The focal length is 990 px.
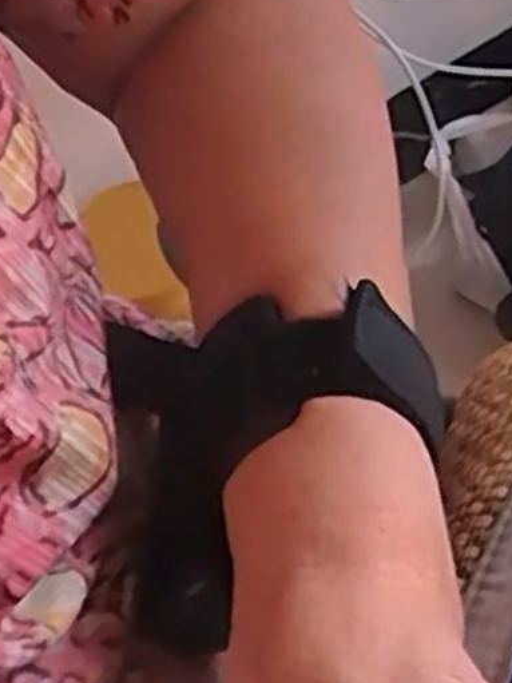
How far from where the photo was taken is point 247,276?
0.229 meters

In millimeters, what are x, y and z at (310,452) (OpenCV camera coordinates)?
(11, 22, 195)

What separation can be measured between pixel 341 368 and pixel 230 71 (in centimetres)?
8.4

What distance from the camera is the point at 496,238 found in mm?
754

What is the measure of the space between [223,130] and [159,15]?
0.034m

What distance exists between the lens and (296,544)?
0.603ft

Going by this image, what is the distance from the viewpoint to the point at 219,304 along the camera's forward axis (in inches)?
9.30

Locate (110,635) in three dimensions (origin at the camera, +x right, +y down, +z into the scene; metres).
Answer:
(-0.031, 0.064, 0.225)

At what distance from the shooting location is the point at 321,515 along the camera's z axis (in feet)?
0.606

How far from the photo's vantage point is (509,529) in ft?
0.802

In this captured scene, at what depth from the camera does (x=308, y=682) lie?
0.533ft

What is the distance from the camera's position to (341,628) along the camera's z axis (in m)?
0.168

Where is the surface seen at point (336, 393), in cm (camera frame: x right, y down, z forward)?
(1.7, 1.1, 20.2)

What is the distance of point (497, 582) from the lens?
9.26 inches
